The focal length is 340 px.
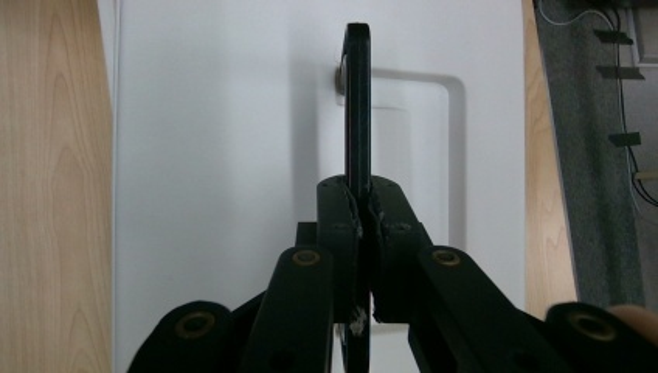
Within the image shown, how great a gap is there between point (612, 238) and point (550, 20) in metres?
0.795

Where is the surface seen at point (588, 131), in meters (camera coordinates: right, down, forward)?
(0.921, -0.194, 1.183)

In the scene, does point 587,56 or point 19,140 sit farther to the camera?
point 587,56

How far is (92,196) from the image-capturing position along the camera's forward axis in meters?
0.266

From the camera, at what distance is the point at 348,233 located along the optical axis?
7.8 cm

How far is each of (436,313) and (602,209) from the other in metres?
1.461

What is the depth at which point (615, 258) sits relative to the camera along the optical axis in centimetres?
117.6

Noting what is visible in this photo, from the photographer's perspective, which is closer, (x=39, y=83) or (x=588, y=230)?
(x=39, y=83)

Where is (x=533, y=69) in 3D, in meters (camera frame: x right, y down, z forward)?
(0.227, -0.130, 0.372)

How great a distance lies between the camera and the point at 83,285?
26.1cm

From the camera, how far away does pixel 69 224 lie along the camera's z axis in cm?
26.1

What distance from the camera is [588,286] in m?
1.143

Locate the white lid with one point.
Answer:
(218,156)

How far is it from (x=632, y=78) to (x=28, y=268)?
174.9 cm

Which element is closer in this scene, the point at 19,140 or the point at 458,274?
the point at 458,274

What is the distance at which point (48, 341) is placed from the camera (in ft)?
0.830

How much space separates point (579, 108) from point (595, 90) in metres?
0.101

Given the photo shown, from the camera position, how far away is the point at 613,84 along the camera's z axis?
1.226m
